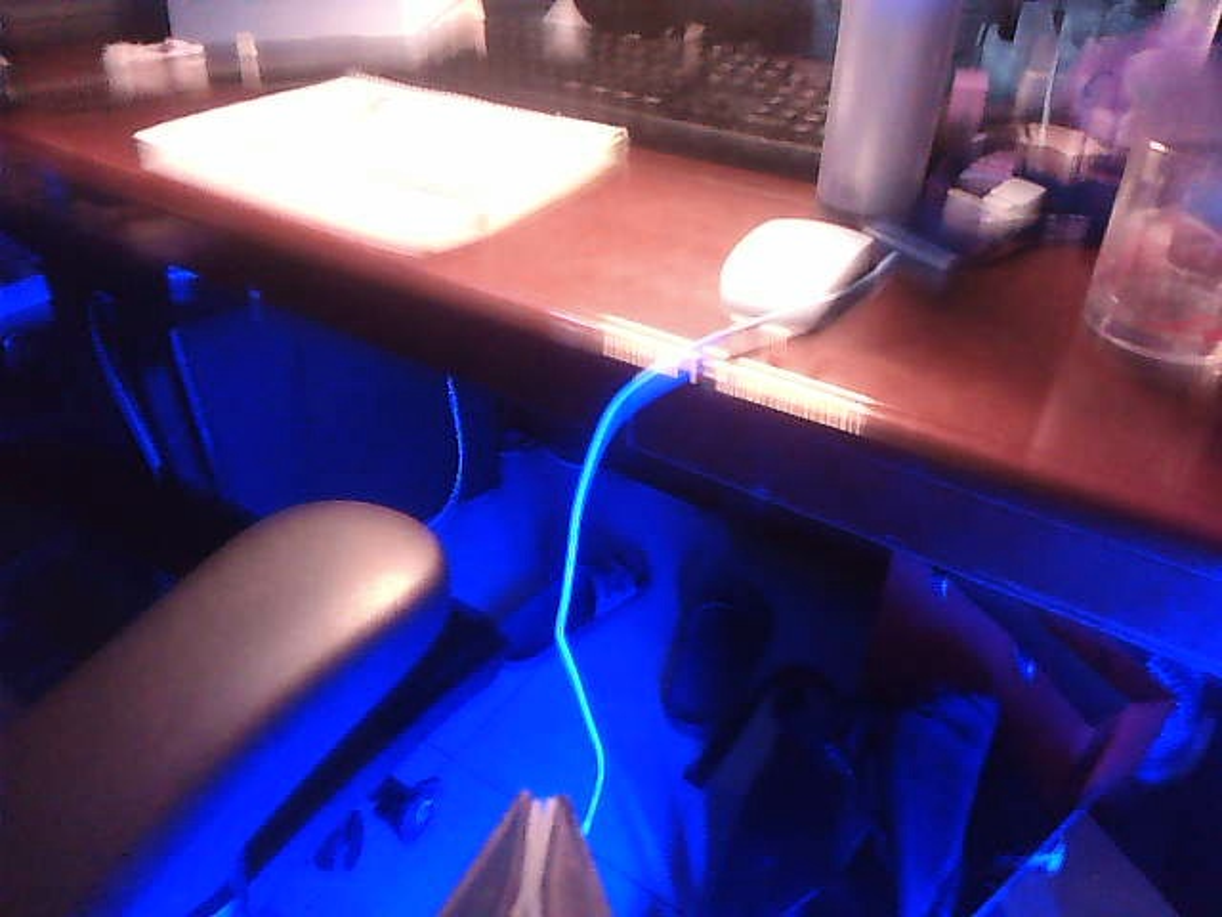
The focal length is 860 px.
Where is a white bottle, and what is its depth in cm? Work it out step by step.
Position in the image: (898, 42)
Endpoints: (831, 98), (939, 113)
Size in the image = √((939 - 831)² + (113 - 98)²) = 109 px
Actual size ≈ 6.4 cm
Depth = focal length · actual size / size in the image = 860 · 6.4 / 109 = 50.5 cm
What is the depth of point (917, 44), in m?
0.492
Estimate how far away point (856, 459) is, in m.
0.380
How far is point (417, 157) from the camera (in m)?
0.611
